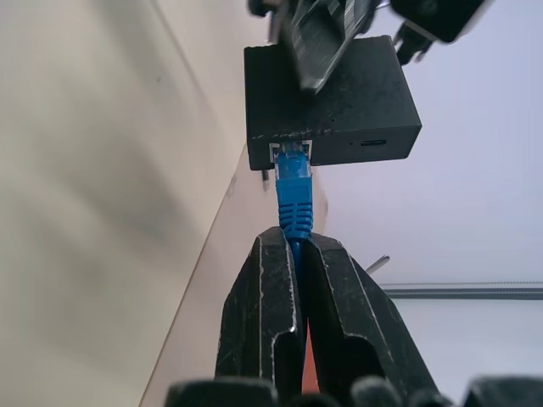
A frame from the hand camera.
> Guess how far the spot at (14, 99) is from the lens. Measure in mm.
It's roughly 131mm from the lens.
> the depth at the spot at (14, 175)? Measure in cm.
13.0cm from the camera.
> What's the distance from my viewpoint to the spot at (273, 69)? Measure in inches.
Somewhere near 4.6in.
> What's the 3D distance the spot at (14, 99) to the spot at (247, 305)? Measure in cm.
13.2cm or so.
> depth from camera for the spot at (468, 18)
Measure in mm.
I'd say 142mm.
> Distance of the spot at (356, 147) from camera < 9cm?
No
